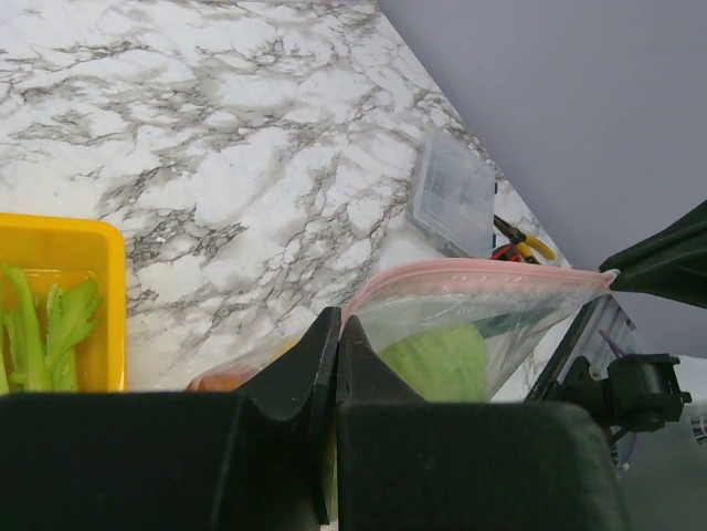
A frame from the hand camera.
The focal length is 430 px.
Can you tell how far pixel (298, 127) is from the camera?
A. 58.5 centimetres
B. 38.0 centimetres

A. 58.5 centimetres

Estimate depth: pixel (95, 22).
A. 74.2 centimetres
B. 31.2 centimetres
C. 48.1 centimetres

C. 48.1 centimetres

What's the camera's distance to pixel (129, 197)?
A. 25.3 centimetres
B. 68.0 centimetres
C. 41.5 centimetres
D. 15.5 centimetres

C. 41.5 centimetres

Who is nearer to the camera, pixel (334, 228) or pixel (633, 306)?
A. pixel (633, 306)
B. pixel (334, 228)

B. pixel (334, 228)

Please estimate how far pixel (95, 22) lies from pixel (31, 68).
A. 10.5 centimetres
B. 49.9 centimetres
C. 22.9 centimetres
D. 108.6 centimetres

A. 10.5 centimetres

